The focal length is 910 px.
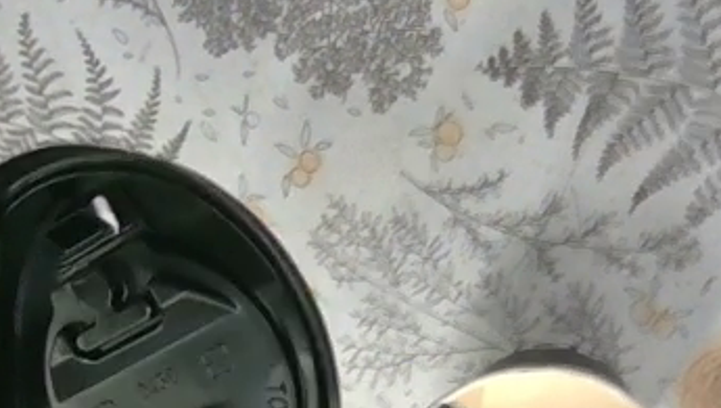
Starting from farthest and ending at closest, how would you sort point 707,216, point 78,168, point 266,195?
1. point 266,195
2. point 707,216
3. point 78,168

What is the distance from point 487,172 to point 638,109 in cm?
6.2

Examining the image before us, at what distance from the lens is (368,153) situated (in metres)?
0.387

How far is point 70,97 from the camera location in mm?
421

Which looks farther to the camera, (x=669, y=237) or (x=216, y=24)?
(x=216, y=24)

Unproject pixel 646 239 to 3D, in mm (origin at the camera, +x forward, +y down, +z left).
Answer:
(360, 15, -112)

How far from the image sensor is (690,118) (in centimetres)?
35.4

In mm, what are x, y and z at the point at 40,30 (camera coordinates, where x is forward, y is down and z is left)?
(423, -79, 148)

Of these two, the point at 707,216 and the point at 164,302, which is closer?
the point at 164,302

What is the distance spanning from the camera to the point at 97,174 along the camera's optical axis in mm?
169

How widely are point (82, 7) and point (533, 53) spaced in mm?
203

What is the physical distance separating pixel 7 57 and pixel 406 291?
0.218 m

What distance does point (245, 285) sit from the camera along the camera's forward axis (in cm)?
16.6

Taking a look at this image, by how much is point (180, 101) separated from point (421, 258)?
0.420 feet

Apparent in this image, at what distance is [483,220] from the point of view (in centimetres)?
37.6

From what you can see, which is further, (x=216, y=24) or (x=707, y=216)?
(x=216, y=24)

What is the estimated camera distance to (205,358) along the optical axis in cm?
17.0

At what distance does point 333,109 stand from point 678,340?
0.555ft

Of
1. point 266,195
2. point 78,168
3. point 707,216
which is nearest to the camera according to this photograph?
point 78,168

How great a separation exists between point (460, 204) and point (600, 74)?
0.074 m

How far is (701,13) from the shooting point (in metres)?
0.352

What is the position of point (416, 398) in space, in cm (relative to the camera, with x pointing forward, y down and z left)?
(38.6, 8.4, -2.4)

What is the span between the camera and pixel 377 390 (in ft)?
1.281
